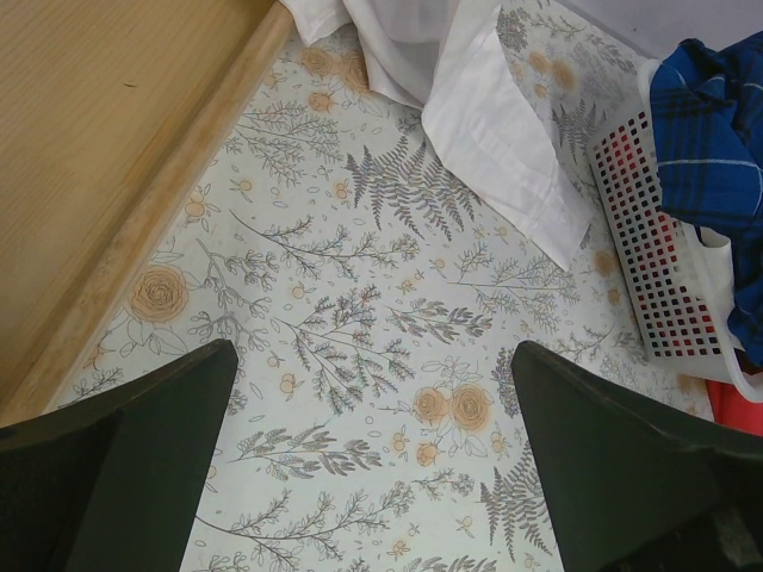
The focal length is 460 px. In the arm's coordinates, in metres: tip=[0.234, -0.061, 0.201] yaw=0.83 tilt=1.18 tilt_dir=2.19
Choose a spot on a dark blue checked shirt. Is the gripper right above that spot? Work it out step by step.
Dark blue checked shirt: at (706, 98)
Spot straight below the gripper: (251, 384)
Gap right in the picture ~ 0.349 m
Gap up in the picture ~ 0.249 m
Picture right, in the arm's axes = (cos(yaw), sin(yaw)) = (cos(0.83), sin(0.83)) = (0.675, 0.738)
Picture up, in the arm's axes = (-sin(yaw), cos(yaw)) = (-0.738, 0.675)
Move = gap right * picture right + gap up * picture up = 0.349 * (0.675, 0.738) + 0.249 * (-0.738, 0.675) = (0.052, 0.426) m
New position = tip + move = (0.234, -0.061) + (0.052, 0.426) = (0.286, 0.365) m
Length of the move = sqrt(0.052**2 + 0.426**2) = 0.429 m
Lined up (within 0.02 m)? 0.429 >= 0.02, so no
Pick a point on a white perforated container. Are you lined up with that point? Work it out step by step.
White perforated container: at (682, 322)
Spot straight below the gripper: (251, 384)
Gap right in the picture ~ 0.410 m
Gap up in the picture ~ 0.067 m
Picture right, in the arm's axes = (cos(yaw), sin(yaw)) = (cos(0.83), sin(0.83)) = (0.675, 0.738)
Picture up, in the arm's axes = (-sin(yaw), cos(yaw)) = (-0.738, 0.675)
Move = gap right * picture right + gap up * picture up = 0.410 * (0.675, 0.738) + 0.067 * (-0.738, 0.675) = (0.227, 0.348) m
New position = tip + move = (0.234, -0.061) + (0.227, 0.348) = (0.461, 0.287) m
Length of the move = sqrt(0.227**2 + 0.348**2) = 0.415 m
Lined up (within 0.02 m)? 0.415 >= 0.02, so no
